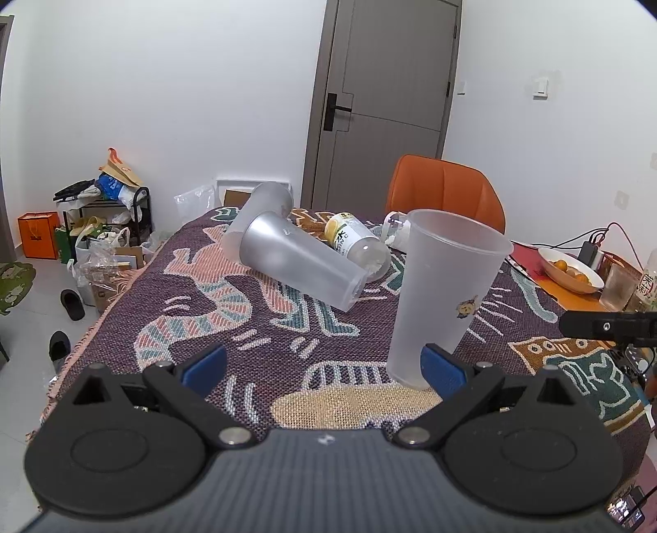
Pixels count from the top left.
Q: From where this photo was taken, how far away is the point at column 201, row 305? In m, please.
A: 0.33 meters
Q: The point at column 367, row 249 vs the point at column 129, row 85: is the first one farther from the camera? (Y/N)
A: N
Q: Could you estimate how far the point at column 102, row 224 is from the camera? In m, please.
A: 1.51 meters
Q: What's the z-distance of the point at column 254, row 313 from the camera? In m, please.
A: 0.33 meters
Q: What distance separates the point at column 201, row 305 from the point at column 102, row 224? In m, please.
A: 1.73 meters
